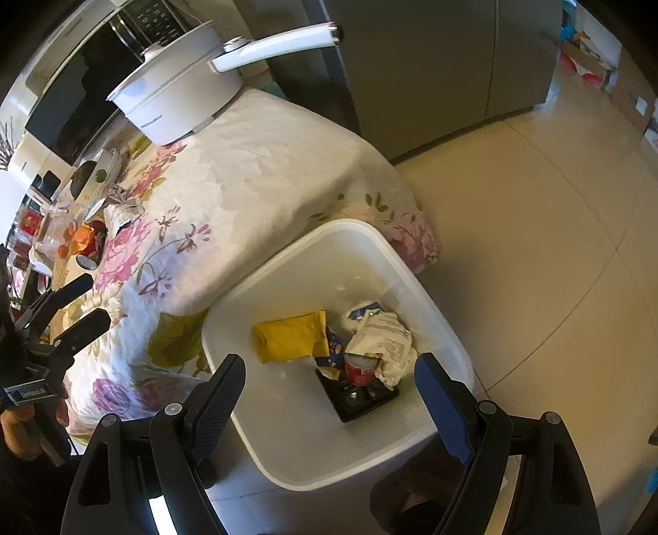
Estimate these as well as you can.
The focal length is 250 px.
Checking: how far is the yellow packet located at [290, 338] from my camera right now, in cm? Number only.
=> 35.6
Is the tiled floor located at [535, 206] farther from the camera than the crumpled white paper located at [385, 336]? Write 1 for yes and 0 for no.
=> 1
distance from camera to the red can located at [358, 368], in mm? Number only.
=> 360
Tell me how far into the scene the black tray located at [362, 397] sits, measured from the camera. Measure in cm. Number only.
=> 41.1
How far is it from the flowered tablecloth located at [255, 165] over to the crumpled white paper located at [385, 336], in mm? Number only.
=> 274
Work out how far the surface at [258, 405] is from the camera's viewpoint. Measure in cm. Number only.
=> 26.6
